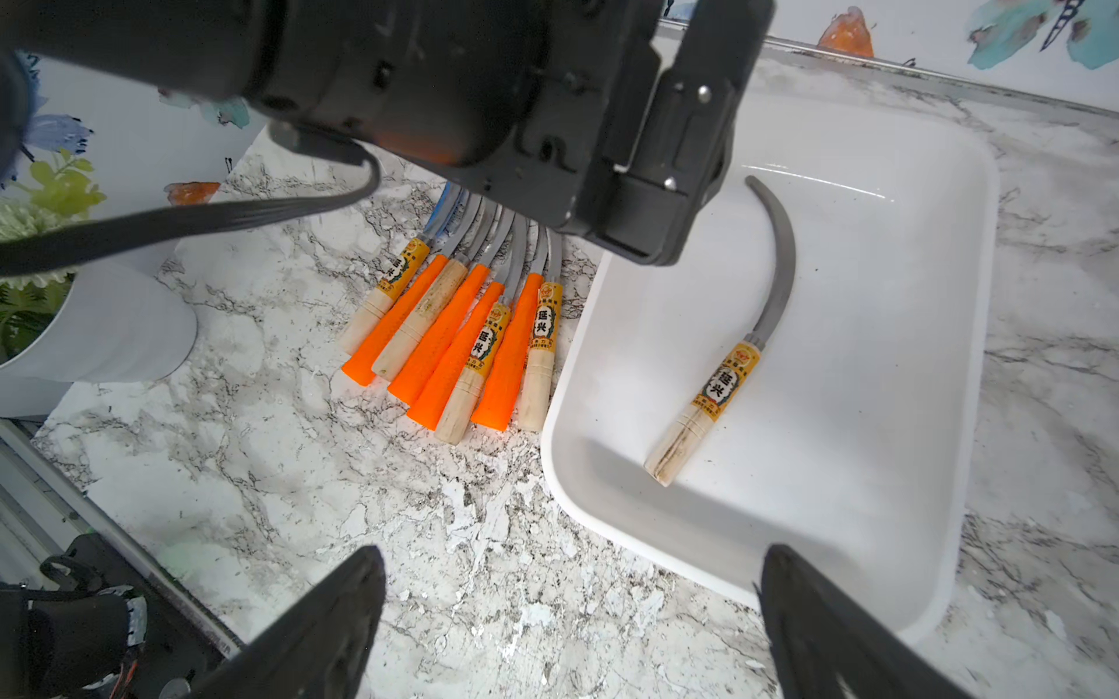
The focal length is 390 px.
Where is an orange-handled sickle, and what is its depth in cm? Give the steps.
Position in the image: (503, 387)
Edges: (487, 427), (543, 267)
Span in pixels = sqrt((543 - 487)^2 + (427 - 267)^2) = 170 px
Real span: about 15.4 cm
Distance = focal length * real span / span in pixels = 390 * 15.4 / 170 = 35.3 cm
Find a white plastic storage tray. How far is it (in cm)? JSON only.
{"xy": [829, 464], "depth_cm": 30.1}
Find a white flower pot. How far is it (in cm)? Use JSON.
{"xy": [122, 331], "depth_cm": 36.5}
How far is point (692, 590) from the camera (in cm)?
29.5
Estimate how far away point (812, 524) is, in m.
0.292
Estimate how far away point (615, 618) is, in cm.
29.7
